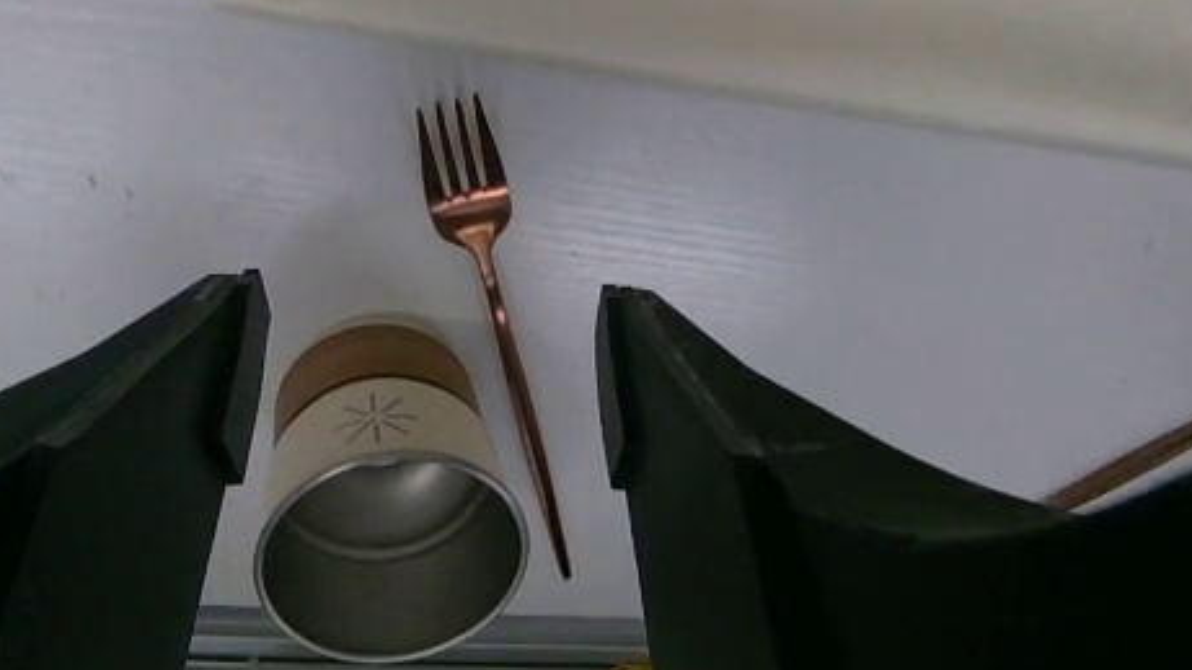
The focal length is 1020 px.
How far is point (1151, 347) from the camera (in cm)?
40.5
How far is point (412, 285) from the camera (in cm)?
34.2
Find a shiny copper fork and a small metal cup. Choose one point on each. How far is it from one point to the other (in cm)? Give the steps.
Shiny copper fork: at (474, 200), depth ≈ 32.8 cm
Small metal cup: at (394, 541), depth ≈ 33.8 cm
Gap in the image plane ≈ 11.7 cm
Depth gap = 33.8 - 32.8 = 1.0 cm
Distance = √(gap in the image plane² + depth gap²) = √(11.7² + 1.0²) = 11.7 cm
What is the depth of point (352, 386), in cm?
30.4
